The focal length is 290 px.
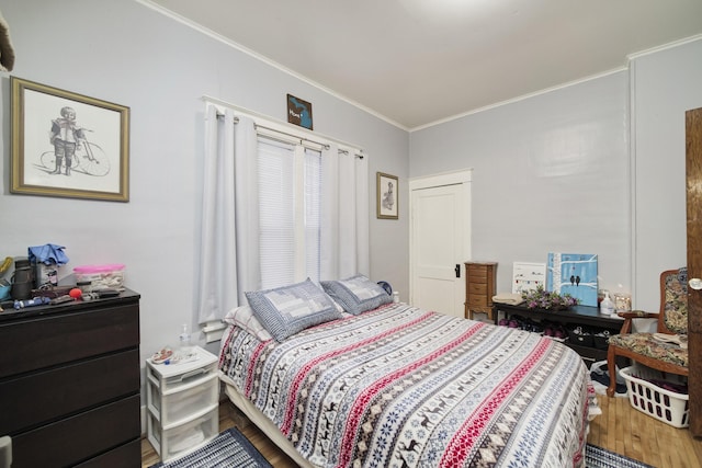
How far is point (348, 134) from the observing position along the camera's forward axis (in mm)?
3346

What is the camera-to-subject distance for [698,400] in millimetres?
1853

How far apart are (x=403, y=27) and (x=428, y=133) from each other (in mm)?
2032

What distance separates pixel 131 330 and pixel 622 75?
441 cm

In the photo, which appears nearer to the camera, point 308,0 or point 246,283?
point 308,0

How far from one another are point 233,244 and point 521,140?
3.29 metres

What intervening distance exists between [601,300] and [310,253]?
2.94m

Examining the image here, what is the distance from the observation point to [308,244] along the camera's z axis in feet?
9.70

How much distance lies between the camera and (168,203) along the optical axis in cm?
203

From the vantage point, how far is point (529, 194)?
130 inches

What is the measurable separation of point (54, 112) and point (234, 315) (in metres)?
1.60

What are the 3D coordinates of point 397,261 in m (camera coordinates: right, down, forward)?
(0.65, 0.38, 4.04)

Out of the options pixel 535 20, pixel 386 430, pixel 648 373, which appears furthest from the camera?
pixel 648 373

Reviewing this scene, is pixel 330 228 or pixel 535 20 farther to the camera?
pixel 330 228

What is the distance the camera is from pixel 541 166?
3.22 m

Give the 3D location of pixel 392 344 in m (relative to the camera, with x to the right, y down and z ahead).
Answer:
(0.26, 0.71, 1.85)

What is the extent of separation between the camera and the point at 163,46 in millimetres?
2018

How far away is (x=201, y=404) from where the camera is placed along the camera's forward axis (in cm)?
189

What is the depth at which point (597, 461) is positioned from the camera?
1.69m

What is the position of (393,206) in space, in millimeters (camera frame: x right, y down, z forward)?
(578, -375, 3973)

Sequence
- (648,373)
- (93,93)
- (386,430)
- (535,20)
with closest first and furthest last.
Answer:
1. (386,430)
2. (93,93)
3. (535,20)
4. (648,373)

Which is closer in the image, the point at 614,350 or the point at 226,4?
the point at 226,4

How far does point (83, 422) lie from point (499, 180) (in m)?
4.03
